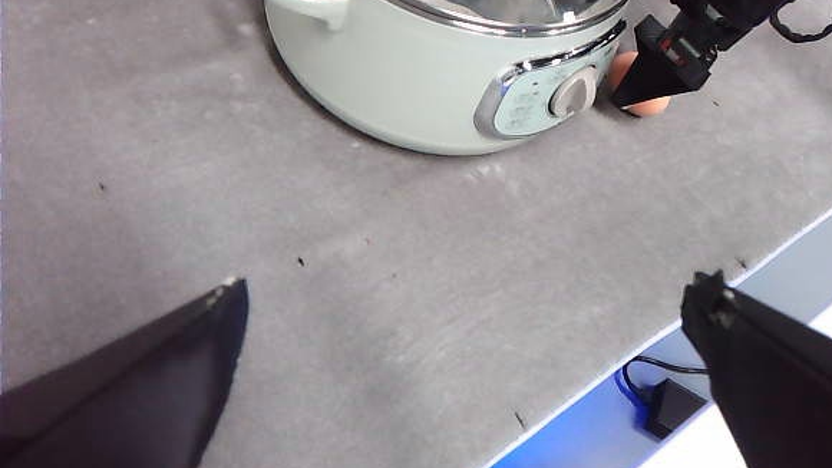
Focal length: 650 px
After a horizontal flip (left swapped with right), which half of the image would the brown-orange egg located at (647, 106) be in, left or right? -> left
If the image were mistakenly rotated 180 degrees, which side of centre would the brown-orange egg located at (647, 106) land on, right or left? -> left
